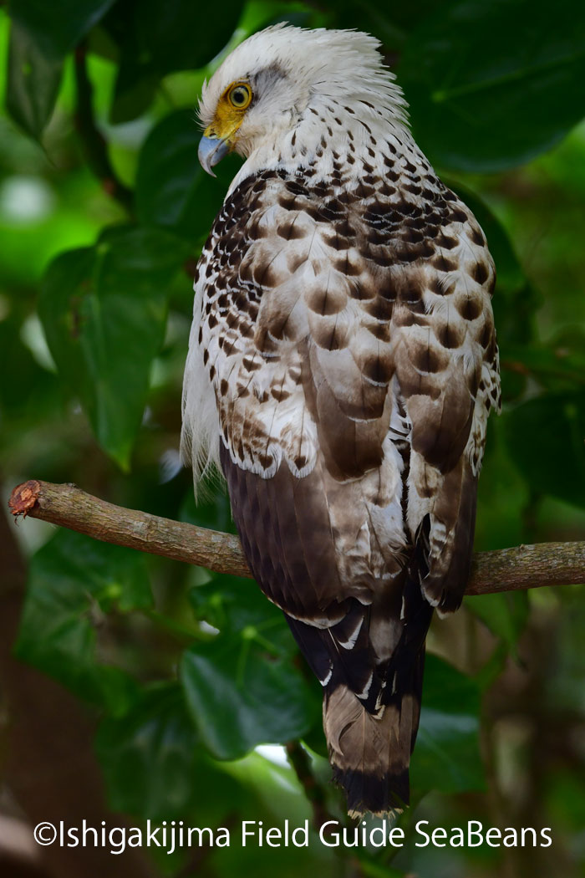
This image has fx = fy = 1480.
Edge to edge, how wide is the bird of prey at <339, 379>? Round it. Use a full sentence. The width of the bird of prey at <339, 379> is 0.19 m.
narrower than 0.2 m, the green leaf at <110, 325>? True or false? true
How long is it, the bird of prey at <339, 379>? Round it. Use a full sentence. The maximum extent of the bird of prey at <339, 379> is roughly 0.47 m.
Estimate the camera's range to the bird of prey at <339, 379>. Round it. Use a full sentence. In this image, the depth of the bird of prey at <339, 379> is roughly 0.87 m.
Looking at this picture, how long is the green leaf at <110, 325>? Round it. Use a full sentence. The estimated length of the green leaf at <110, 325> is 0.16 m.
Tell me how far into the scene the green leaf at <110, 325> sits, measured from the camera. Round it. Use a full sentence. The camera sees the green leaf at <110, 325> at a depth of 1.06 m.
